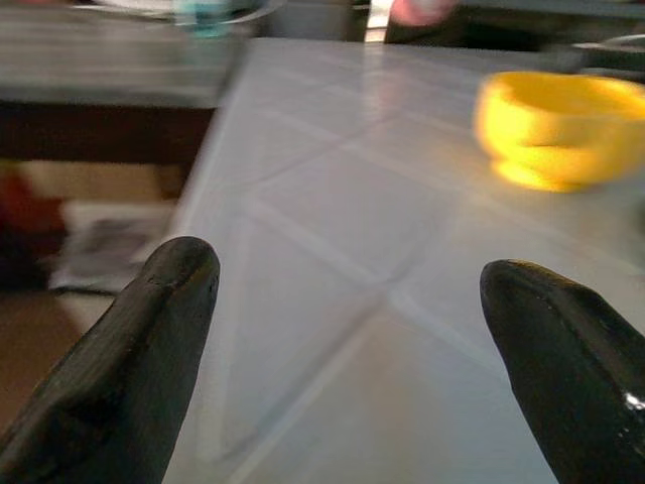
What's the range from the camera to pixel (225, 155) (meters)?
0.28 m

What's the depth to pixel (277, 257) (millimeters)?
190 mm

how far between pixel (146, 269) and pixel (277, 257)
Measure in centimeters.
11 cm

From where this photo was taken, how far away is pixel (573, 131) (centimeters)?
22 cm

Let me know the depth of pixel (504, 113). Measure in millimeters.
236 mm

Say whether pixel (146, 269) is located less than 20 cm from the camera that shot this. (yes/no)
yes

